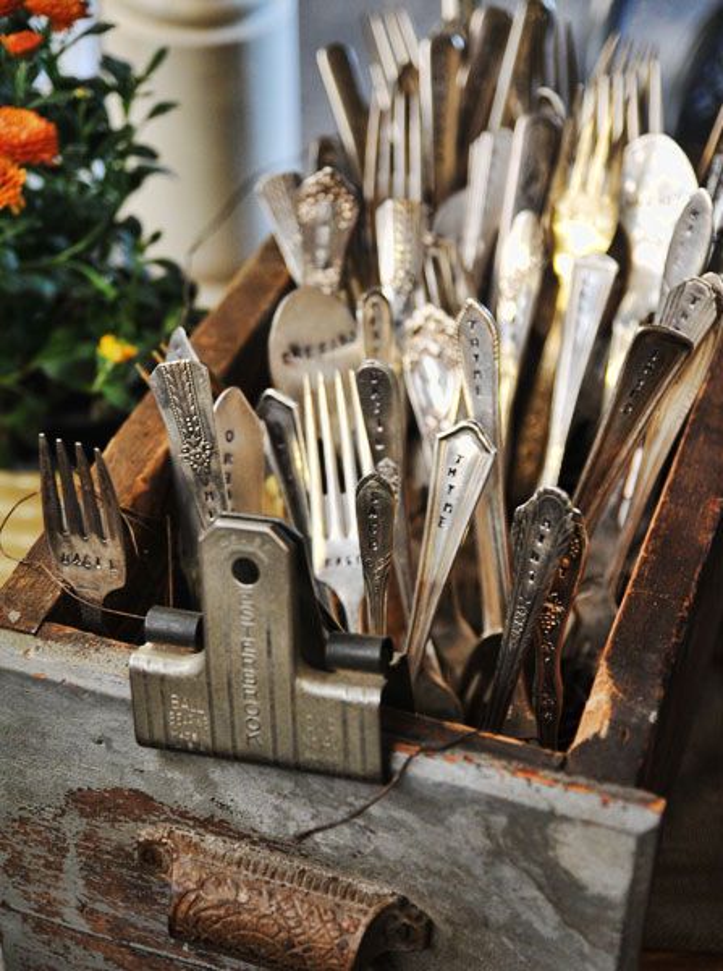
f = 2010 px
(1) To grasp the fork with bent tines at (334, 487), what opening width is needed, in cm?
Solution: 2.2
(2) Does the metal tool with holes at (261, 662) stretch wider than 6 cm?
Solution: yes
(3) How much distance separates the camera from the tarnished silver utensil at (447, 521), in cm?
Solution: 61.3
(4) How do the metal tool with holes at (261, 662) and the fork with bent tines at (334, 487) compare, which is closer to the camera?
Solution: metal tool with holes
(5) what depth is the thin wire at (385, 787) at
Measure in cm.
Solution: 56.3
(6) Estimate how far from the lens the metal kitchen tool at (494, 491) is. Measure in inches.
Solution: 26.0
